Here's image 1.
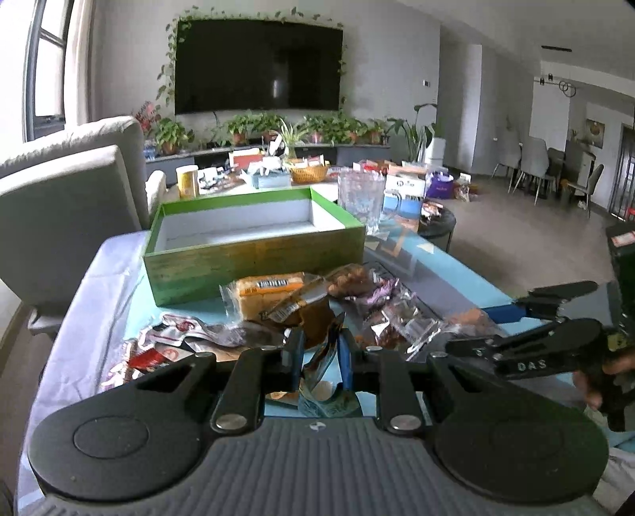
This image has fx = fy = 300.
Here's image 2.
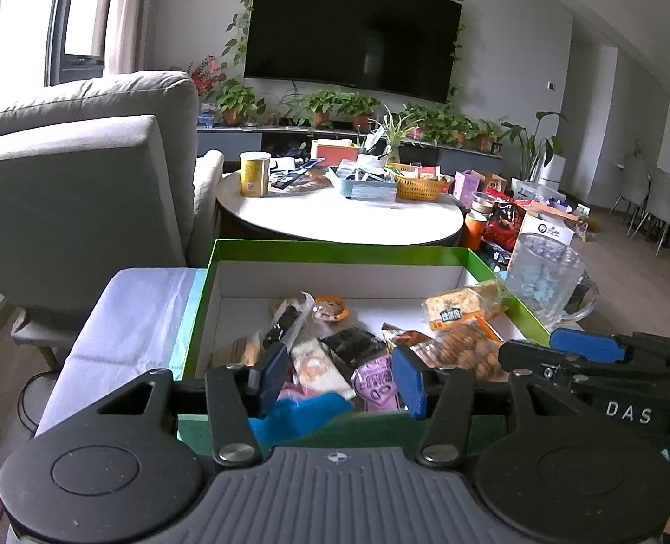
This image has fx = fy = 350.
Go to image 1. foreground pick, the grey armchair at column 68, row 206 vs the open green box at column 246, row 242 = open green box
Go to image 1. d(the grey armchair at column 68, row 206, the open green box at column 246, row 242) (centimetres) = 53.2
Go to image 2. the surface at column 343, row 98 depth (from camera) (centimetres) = 223.3
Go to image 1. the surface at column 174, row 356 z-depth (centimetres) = 22.6
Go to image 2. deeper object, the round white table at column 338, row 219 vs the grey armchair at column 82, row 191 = round white table
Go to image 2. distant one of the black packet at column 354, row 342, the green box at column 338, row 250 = green box
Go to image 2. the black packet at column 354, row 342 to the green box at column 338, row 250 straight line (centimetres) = 10.5
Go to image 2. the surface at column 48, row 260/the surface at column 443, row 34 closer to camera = surface at column 48, row 260
